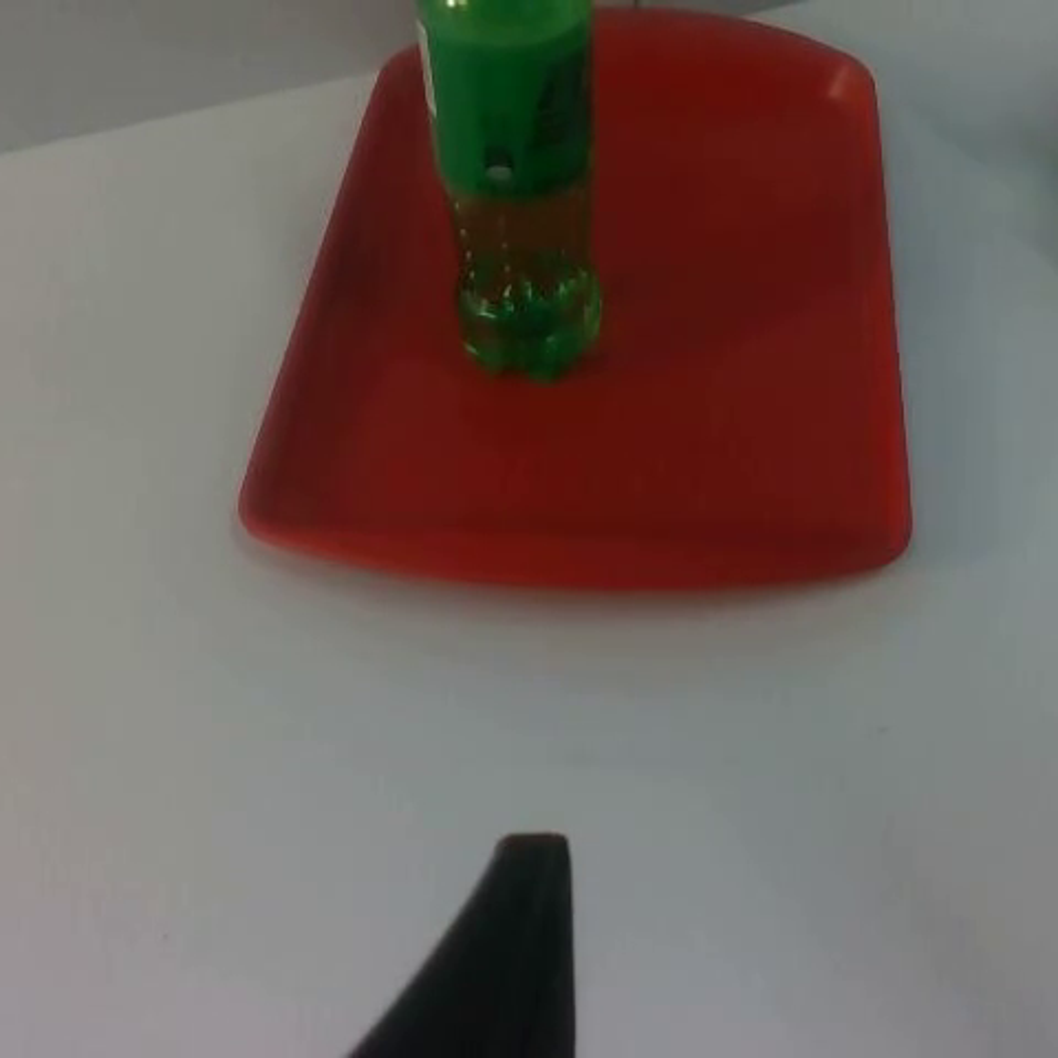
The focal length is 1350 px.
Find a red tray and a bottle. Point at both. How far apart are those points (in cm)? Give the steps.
Red tray: pixel (724, 446), depth ≈ 54.6 cm
Bottle: pixel (503, 60), depth ≈ 45.4 cm
Gap in the image plane ≈ 14.6 cm
Depth gap = 54.6 - 45.4 = 9.2 cm
Straight-line distance = sqrt(gap in the image plane^2 + depth gap^2) = sqrt(14.6^2 + 9.2^2) = 17.3 cm
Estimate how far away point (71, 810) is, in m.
0.446
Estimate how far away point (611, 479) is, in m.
0.535
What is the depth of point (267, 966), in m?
0.410
